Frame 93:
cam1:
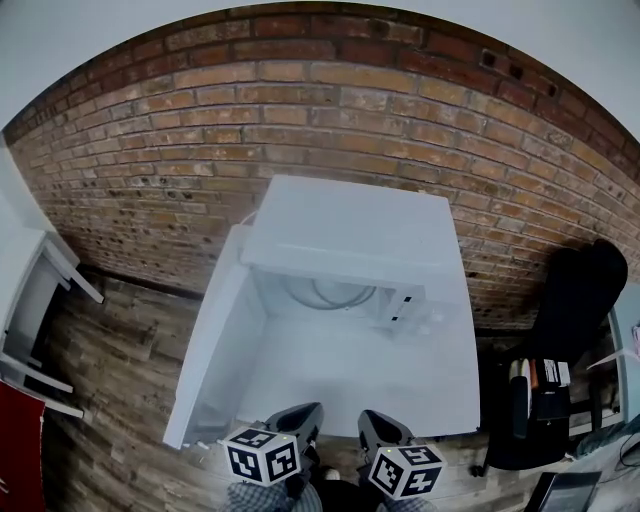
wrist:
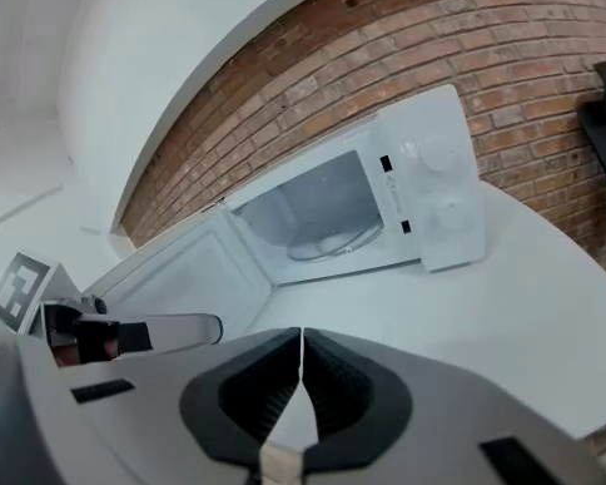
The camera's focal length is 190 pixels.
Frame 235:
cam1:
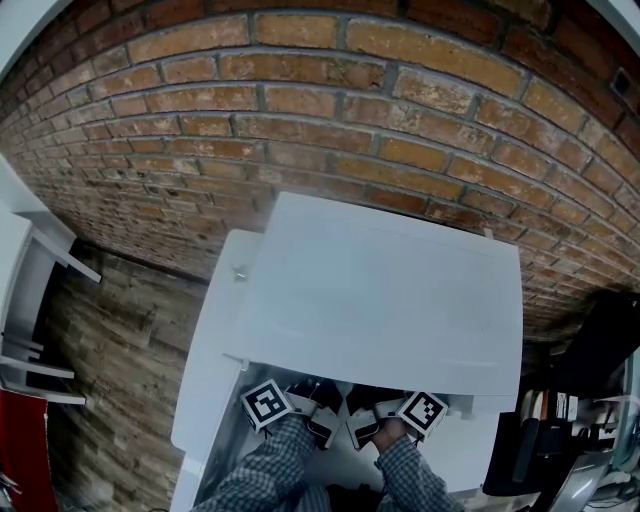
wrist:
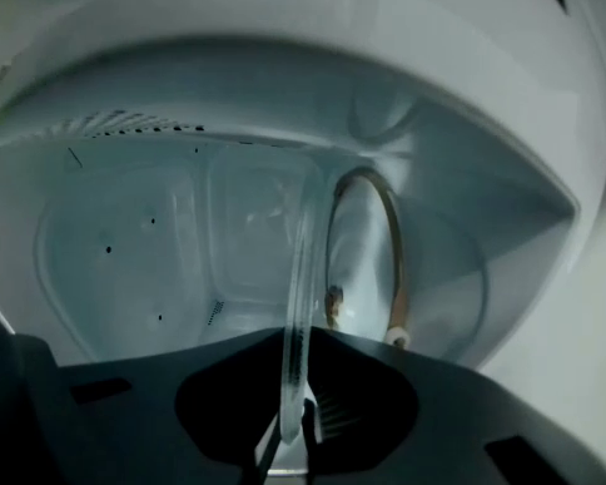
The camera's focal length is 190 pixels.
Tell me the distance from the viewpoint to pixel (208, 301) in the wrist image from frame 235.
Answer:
29.2 centimeters from the camera.
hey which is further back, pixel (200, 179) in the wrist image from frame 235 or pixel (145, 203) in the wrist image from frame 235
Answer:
Pixel (200, 179) in the wrist image from frame 235, it's more distant.
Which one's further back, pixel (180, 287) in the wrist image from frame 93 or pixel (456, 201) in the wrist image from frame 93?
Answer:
Pixel (180, 287) in the wrist image from frame 93, by depth.
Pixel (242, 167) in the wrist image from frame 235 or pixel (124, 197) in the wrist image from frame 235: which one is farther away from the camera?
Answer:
Pixel (242, 167) in the wrist image from frame 235 sits farther back.
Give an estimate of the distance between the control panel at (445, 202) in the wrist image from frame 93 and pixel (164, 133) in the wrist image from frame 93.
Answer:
approx 107.2 centimeters
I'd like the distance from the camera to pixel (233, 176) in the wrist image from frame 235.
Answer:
Maybe 23.1 centimeters.
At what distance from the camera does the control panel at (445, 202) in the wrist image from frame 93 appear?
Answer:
21.6 centimeters or so.
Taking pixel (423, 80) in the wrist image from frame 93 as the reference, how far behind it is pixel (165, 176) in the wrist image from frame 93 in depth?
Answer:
Something like 53.2 centimeters.
